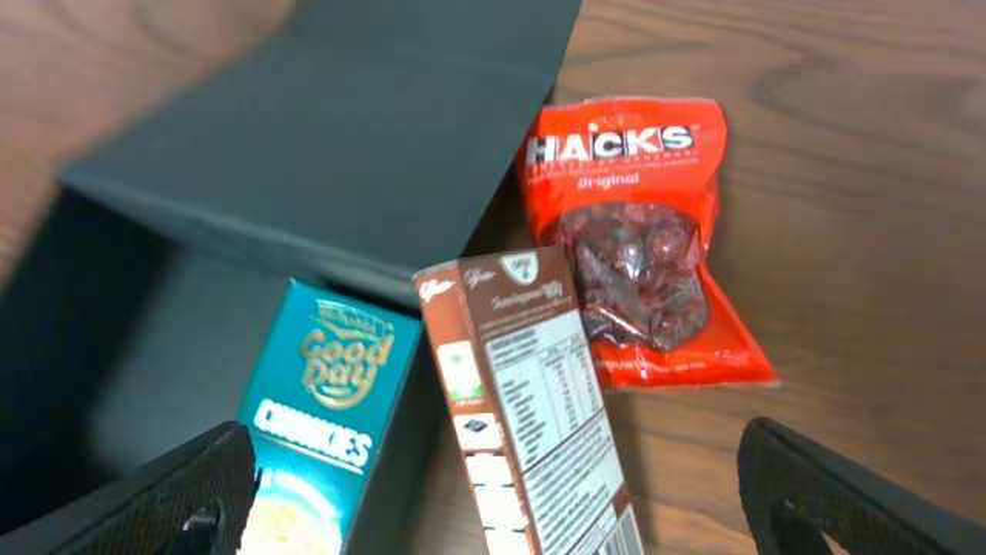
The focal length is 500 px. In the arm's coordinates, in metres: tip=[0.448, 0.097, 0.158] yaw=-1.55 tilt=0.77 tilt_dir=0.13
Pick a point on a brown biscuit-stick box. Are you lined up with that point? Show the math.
Brown biscuit-stick box: pixel (498, 299)
Spot straight below the gripper: (512, 455)
Offset right in the image ≈ -0.005 m
Offset up in the image ≈ 0.052 m
Image right, in the arm's axes = (cos(yaw), sin(yaw)) = (cos(-1.55), sin(-1.55)) = (0.021, -1.000)
Image up, in the arm's axes = (-sin(yaw), cos(yaw)) = (1.000, 0.021)
Move = offset right × image right + offset up × image up = -0.005 × (0.021, -1.000) + 0.052 × (1.000, 0.021) = (0.052, 0.006) m
Target = tip + move = (0.448, 0.097) + (0.052, 0.006) = (0.500, 0.103) m
Distance to move = √(0.052² + 0.006²) = 0.052 m
Lined up (within 0.02 m)? 0.052 ≥ 0.02, so no
